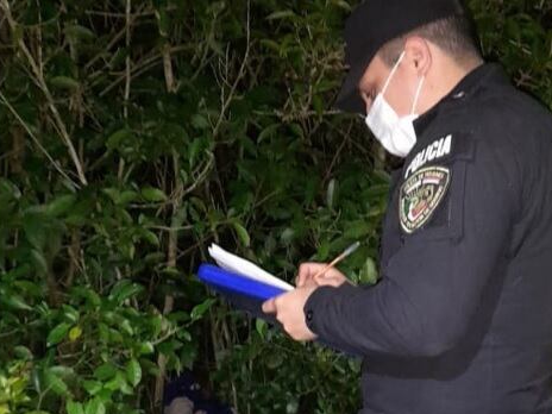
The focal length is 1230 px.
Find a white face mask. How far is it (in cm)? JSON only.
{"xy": [391, 121], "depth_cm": 189.2}
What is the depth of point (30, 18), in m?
2.189
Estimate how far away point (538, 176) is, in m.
1.703
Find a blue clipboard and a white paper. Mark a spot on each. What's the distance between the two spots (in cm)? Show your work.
Blue clipboard: at (239, 289), depth ≈ 192.4 cm
White paper: at (244, 268), depth ≈ 195.2 cm
Difference in the image plane ≈ 3.5 cm
Depth difference = 195.2 - 192.4 = 2.8 cm
Straight-line distance = sqrt(difference in the image plane^2 + depth difference^2) = sqrt(3.5^2 + 2.8^2) = 4.5 cm
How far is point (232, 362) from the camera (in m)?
2.883
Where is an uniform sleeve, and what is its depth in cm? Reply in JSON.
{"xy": [428, 270], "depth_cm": 164.1}
